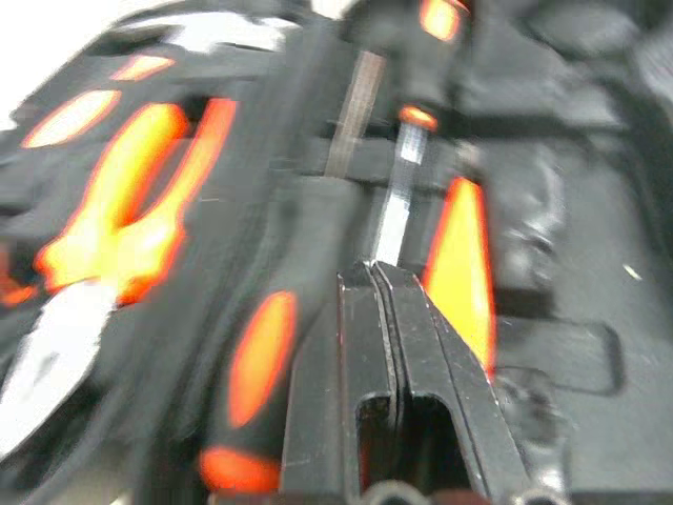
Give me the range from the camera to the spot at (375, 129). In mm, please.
Around 148 mm.
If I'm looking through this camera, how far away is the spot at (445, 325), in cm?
I'd estimate 9.8 cm.
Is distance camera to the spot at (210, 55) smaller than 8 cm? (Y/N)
N
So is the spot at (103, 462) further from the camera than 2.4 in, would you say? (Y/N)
Y
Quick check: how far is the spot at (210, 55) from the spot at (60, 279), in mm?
Best guess: 123 mm.
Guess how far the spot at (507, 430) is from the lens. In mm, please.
Maybe 66 mm.
